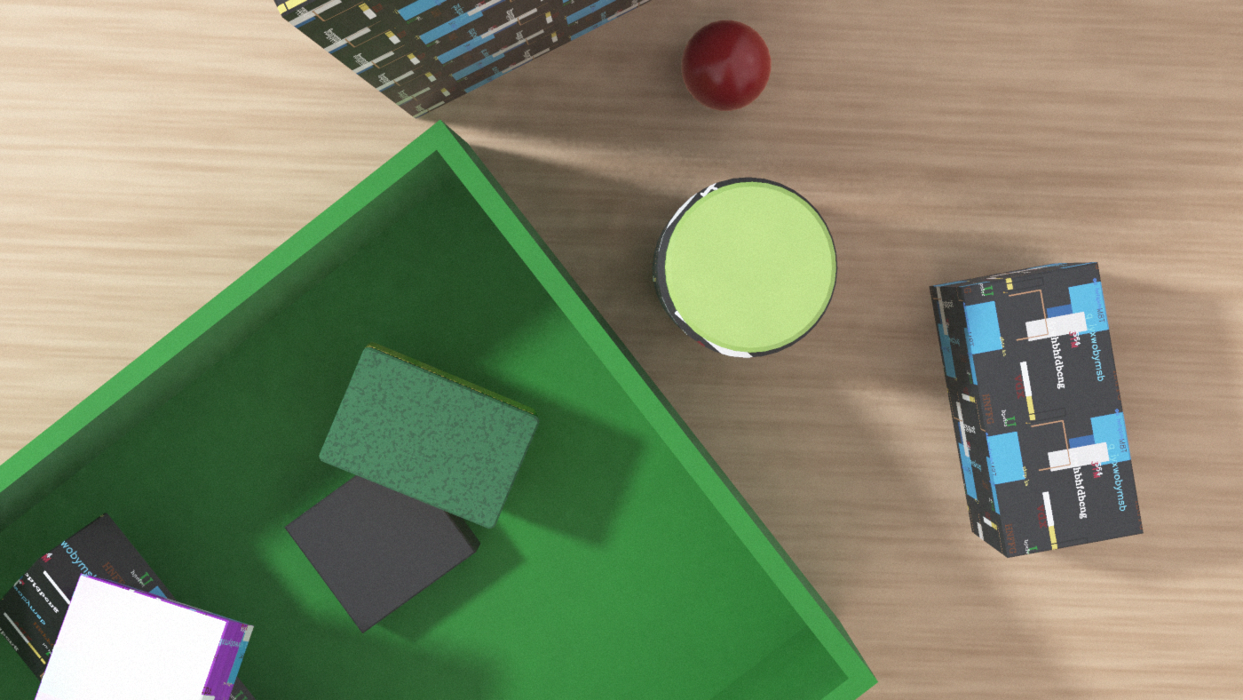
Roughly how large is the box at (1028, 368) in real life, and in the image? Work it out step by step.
Physical span ≈ 12.6 cm
Edge pixels: (1012, 271), (1060, 547)
Span in the image = sqrt((1060 - 1012)^2 + (547 - 271)^2) = 280 px
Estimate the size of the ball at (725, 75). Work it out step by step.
Physical span ≈ 4.1 cm
Edge pixels: (725, 20), (725, 110)
Span in the image = 110 - 20 = 90 px
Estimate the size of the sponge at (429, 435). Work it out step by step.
Physical span ≈ 8.6 cm
Edge pixels: (343, 399), (517, 472)
Span in the image = sqrt((517 - 343)^2 + (472 - 399)^2) = 189 px
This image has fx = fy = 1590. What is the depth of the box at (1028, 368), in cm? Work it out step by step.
Depth = focal length * physical span / span in the image = 1590 * 12.6 / 280 = 71.5 cm
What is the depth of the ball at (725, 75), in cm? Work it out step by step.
Depth = focal length * physical span / span in the image = 1590 * 4.1 / 90 = 72.4 cm
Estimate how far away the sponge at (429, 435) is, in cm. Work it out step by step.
Depth = focal length * physical span / span in the image = 1590 * 8.6 / 189 = 72.3 cm
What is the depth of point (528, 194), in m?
0.784
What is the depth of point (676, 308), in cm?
65.4
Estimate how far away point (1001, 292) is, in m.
0.711
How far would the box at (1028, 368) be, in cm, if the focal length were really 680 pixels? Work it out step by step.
Depth = focal length * physical span / span in the image = 680 * 12.6 / 280 = 30.6 cm
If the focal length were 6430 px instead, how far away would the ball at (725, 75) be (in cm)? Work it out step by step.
Depth = focal length * physical span / span in the image = 6430 * 4.1 / 90 = 292.9 cm
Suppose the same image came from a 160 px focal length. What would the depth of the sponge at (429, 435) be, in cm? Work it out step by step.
Depth = focal length * physical span / span in the image = 160 * 8.6 / 189 = 7.3 cm
